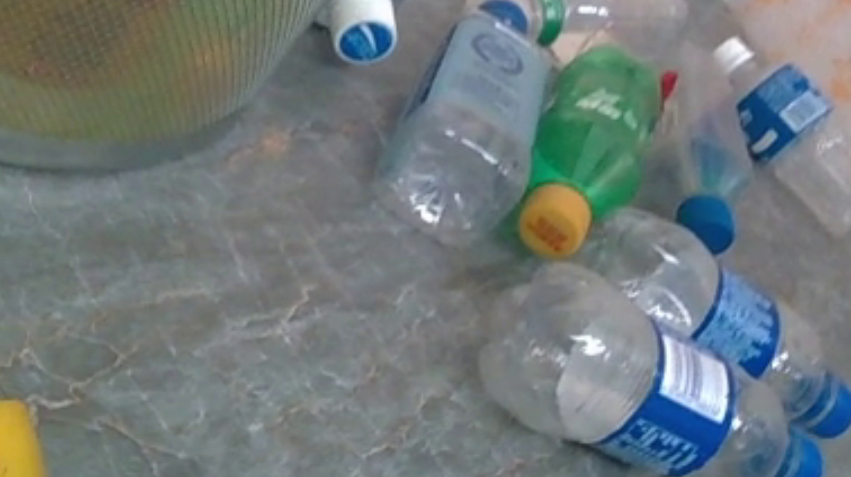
**Question:** Lateral offset, tool tip to the green bottle? Use a full sentence.
**Answer:** The lateral move that lines the hand up with the green bottle is 60 millimetres to the right.

**Question:** In image terms, is the blue cap at column 714, row 214 left of the end effector? Return a boolean.
**Answer:** False

**Question:** Along the approach direction, how far is the green bottle past the fingertips? Use a full sentence.
**Answer:** Measured along the approach axis, the fingertips are short of the green bottle by 311 millimetres.

